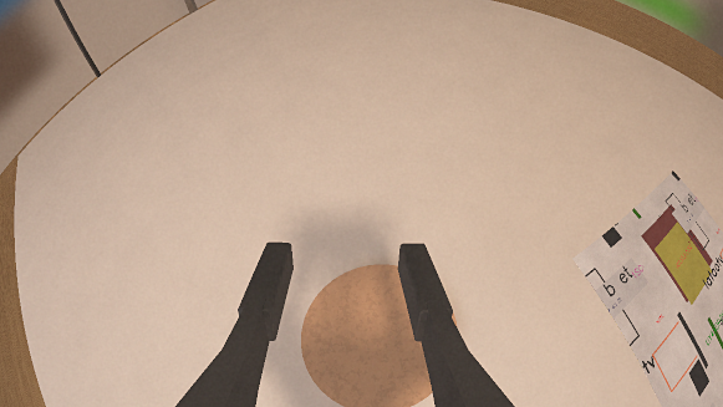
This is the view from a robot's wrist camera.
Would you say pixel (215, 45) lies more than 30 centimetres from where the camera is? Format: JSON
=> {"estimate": true}
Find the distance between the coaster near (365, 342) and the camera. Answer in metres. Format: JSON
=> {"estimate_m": 0.190}
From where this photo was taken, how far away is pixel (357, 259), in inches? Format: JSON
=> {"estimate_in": 9.1}
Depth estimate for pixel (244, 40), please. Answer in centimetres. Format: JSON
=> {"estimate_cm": 53.7}
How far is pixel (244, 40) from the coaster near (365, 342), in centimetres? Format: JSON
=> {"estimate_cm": 58.6}
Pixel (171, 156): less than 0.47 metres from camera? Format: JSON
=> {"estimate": true}
